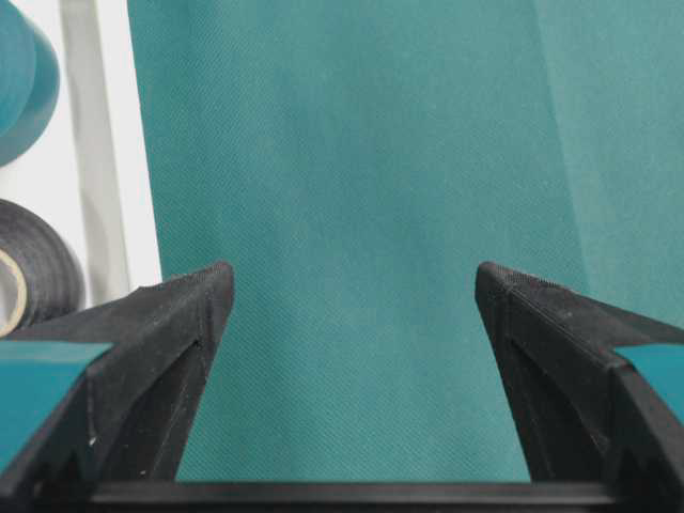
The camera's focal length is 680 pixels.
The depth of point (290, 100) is 26cm.
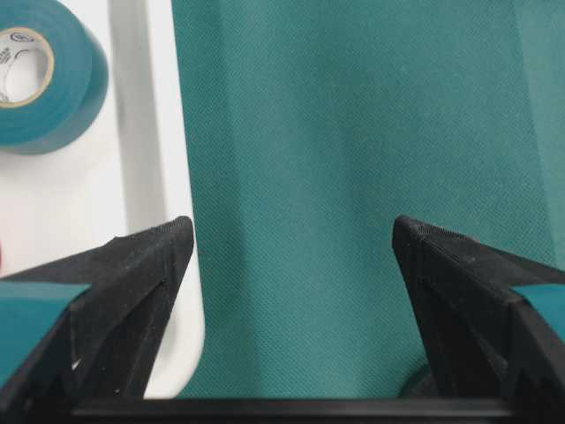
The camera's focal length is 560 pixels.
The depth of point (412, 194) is 24cm.
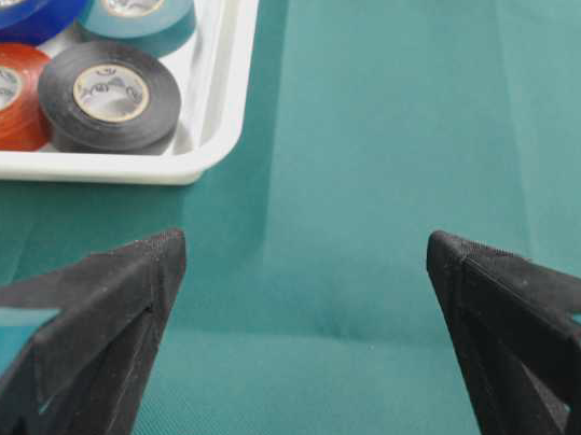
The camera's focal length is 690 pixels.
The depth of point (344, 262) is 32cm.
